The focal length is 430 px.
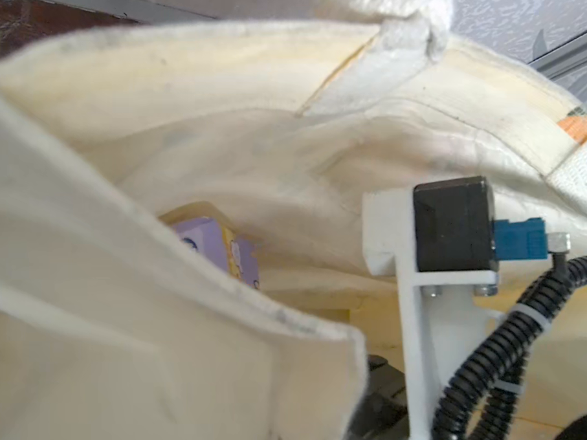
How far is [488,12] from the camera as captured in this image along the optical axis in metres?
0.546

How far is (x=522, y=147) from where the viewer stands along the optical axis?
0.695 ft

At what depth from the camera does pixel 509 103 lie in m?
0.195

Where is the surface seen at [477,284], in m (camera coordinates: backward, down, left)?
(-0.149, 0.021, -0.063)

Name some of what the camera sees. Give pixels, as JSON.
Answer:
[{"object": "canvas bag", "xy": [80, 382]}]

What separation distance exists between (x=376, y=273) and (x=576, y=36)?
0.659 m

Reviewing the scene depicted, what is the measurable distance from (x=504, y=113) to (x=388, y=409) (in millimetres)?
134

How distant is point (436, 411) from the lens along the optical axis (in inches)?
5.55

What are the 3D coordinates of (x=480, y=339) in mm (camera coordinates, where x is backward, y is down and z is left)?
(-156, 41, -68)

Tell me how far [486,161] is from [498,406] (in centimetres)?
11.5

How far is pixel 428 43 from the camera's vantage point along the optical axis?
0.125 meters

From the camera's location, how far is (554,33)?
61.2 centimetres

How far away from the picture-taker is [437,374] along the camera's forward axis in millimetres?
155

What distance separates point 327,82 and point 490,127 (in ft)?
0.370

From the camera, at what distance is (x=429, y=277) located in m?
0.151
